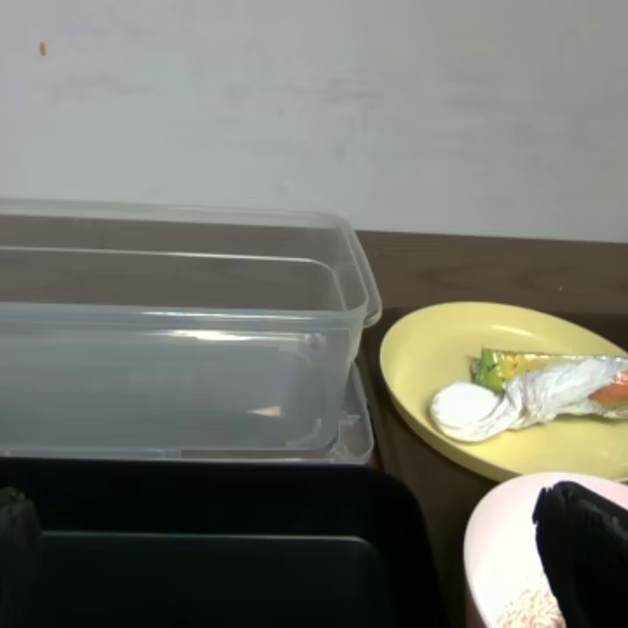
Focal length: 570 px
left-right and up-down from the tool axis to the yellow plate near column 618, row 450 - right: 7.9 in, then down: 5.9 in
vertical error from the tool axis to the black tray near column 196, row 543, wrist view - down: 5.7 in
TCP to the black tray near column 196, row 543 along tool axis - 4.9 in
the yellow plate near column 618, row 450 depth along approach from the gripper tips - 7.8 in
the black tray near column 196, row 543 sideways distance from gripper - left: 1.6 in
